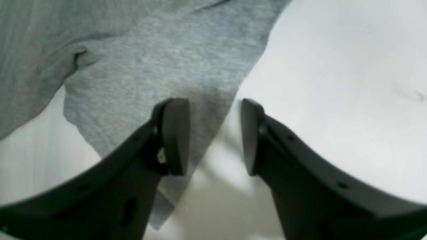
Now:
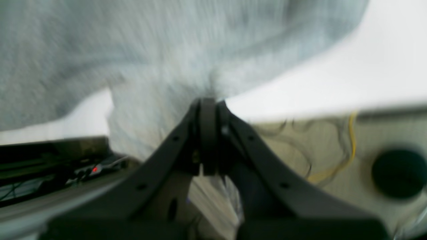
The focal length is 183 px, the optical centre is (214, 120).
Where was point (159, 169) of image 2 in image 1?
on the gripper
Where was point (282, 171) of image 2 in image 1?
on the gripper
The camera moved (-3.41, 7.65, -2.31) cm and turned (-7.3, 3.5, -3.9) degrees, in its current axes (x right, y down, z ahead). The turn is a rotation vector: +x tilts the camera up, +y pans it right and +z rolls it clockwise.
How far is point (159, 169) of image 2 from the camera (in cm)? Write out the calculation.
Match in image 1: it moves with the camera, so can't triangulate
Depth by eye ≈ 6.6 cm
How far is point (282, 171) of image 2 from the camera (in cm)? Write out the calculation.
Match in image 1: it moves with the camera, so can't triangulate
Depth by eye ≈ 6.4 cm
